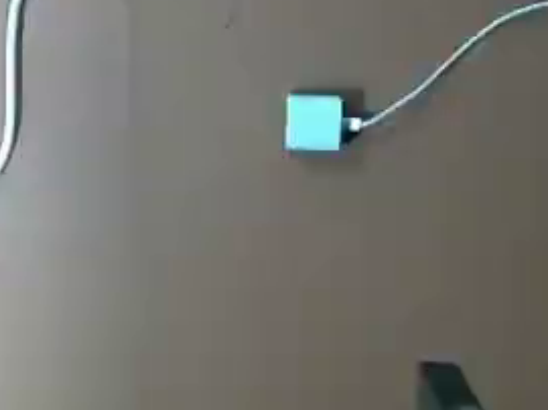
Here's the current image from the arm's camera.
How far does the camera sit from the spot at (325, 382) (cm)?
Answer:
69.4cm
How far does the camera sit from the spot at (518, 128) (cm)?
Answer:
64.2cm
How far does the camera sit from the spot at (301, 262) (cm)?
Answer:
66.6cm
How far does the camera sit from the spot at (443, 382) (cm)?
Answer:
13.3cm
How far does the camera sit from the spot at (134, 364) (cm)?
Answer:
68.5cm
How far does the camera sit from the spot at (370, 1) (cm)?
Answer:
61.2cm
